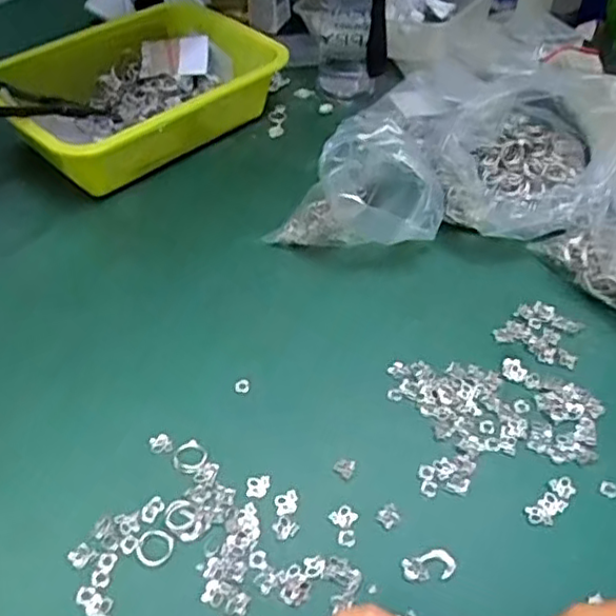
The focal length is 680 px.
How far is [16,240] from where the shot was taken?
0.561 m

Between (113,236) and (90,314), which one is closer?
(90,314)

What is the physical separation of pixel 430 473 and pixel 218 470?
0.134 meters

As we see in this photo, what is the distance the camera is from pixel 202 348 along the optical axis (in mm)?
514

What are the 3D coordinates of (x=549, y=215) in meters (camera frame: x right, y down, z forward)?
(0.195, -0.075, 0.555)

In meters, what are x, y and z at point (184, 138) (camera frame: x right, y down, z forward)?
(-0.119, -0.163, 0.649)

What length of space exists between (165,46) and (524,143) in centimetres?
39.6

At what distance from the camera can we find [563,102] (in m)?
0.596

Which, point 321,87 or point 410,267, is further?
point 321,87

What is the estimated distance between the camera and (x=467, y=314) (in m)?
0.556

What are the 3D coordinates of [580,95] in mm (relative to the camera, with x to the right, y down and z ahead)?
(232, -181, 580)

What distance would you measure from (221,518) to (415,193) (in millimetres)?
300

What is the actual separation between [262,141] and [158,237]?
0.186m

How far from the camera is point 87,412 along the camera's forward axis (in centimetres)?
46.4

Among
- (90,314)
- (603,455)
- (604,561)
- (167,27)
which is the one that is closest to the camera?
(604,561)

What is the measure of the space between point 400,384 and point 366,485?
0.085 m

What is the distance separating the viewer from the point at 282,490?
1.396 feet

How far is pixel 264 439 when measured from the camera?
450mm

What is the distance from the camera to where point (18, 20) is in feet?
3.359

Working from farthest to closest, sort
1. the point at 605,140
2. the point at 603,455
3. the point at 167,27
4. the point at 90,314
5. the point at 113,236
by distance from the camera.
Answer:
the point at 167,27
the point at 605,140
the point at 113,236
the point at 90,314
the point at 603,455

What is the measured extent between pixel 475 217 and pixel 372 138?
0.387ft

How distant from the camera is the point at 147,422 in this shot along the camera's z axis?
45.9 centimetres

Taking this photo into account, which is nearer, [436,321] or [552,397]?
[552,397]
